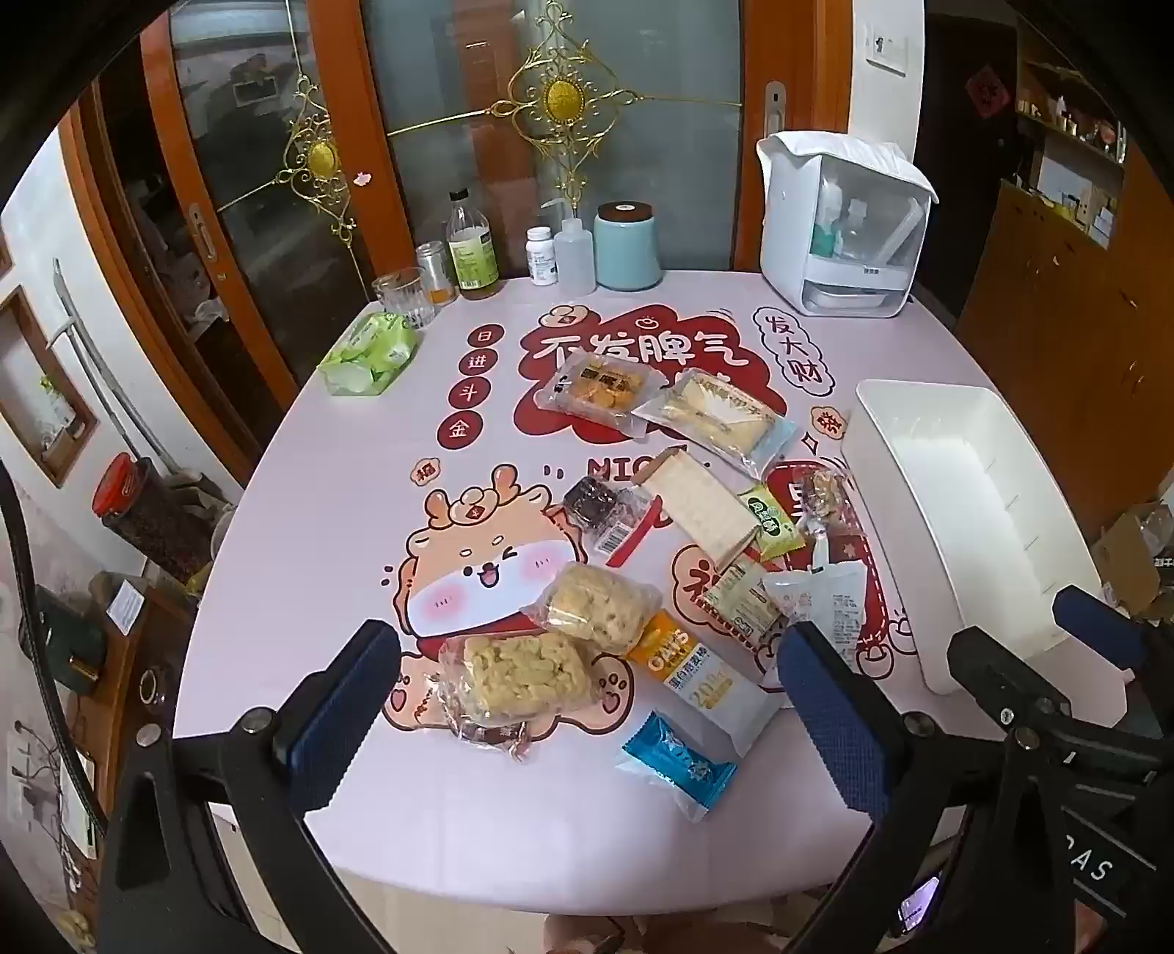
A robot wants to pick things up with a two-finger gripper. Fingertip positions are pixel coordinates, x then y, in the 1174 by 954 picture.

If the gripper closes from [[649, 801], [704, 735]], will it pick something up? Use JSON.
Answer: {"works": true}

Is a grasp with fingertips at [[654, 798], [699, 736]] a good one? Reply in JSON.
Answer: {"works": true}

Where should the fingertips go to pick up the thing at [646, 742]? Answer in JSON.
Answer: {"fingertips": [[653, 796], [698, 738]]}

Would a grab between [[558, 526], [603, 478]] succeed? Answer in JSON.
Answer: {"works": true}

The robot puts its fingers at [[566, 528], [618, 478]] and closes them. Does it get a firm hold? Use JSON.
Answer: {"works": true}

